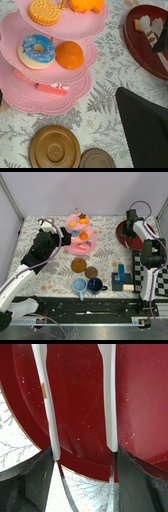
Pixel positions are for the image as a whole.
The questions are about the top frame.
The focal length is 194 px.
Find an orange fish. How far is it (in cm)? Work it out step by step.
Pixel: (86, 1)
Endpoints: (69, 1), (104, 3)
Span in pixels = √((104 - 69)² + (3 - 1)²) = 35 px
Physical span ≈ 6.0 cm
Depth = focal length × physical span / span in pixels = 194 × 6.0 / 35 = 33.3 cm
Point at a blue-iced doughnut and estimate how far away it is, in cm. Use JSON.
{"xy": [37, 51], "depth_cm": 35.8}
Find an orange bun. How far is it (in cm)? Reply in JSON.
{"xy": [69, 54], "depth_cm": 37.5}
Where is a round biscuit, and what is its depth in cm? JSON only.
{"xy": [44, 11], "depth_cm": 28.5}
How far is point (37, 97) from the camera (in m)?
0.441
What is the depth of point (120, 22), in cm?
65.4
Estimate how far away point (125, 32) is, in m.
0.608
